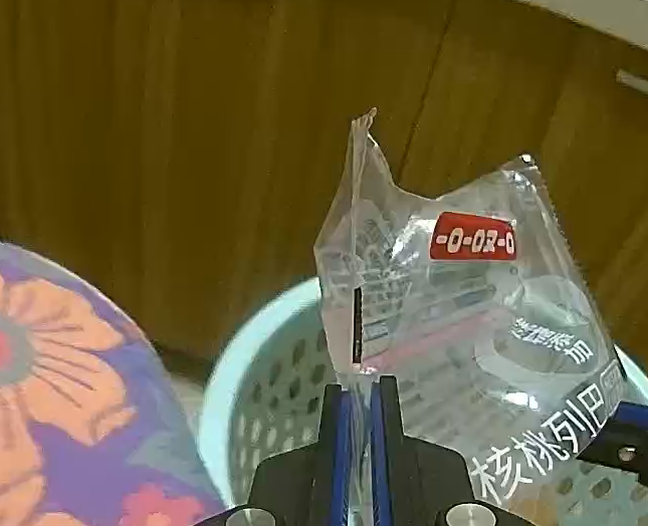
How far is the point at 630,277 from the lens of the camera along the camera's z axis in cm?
70.2

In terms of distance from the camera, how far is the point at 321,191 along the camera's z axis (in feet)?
2.408

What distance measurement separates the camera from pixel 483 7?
55.0 cm

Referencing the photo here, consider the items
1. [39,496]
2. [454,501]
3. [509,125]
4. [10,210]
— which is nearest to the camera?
[454,501]

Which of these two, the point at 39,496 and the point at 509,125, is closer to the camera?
the point at 39,496

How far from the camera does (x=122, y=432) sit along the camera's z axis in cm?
19.8

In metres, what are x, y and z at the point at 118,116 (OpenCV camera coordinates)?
(-0.262, -0.182, 0.736)

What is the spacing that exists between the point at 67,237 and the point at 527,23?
71.5cm

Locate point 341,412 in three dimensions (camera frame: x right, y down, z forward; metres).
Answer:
(0.003, 0.028, 0.113)

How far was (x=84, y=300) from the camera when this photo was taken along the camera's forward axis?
0.250 meters

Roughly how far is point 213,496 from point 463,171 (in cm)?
54.5

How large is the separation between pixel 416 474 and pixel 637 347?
0.799 meters

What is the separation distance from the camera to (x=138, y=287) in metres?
0.924

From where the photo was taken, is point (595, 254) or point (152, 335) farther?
point (152, 335)

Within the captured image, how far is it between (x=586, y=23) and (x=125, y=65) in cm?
51.6

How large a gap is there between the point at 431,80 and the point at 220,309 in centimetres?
47.2

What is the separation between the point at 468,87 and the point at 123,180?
0.466 meters

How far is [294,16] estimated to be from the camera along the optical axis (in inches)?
23.77

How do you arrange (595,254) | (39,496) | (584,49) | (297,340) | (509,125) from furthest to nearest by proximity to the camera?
(595,254) → (509,125) → (584,49) → (297,340) → (39,496)

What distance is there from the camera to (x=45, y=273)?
0.831 ft

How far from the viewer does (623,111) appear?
0.576 meters

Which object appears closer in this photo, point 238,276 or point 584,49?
point 584,49

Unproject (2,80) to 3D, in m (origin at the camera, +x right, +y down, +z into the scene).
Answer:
(-0.412, -0.227, 0.686)
